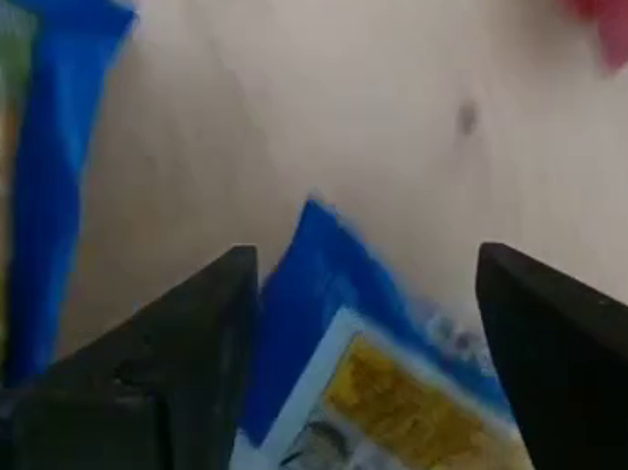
the blue-edged packet at pixel <365, 380> distance (gripper tips): 2.2 centimeters
